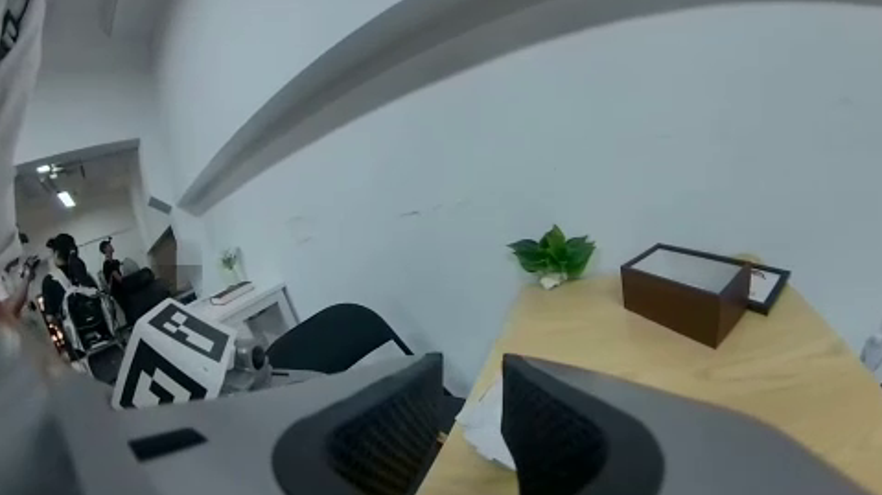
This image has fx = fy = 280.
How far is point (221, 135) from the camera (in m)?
1.02
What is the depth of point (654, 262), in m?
0.51
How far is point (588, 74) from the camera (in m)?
0.58
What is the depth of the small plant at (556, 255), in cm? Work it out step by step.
Real size ~ 18.5 cm
Opposite edges: (525, 268), (592, 242)
Apparent size = sqrt((592 - 525)**2 + (268 - 242)**2) = 72 px
Distance from the camera = focal length * real size / apparent size = 280 * 18.5 / 72 = 71.9 cm
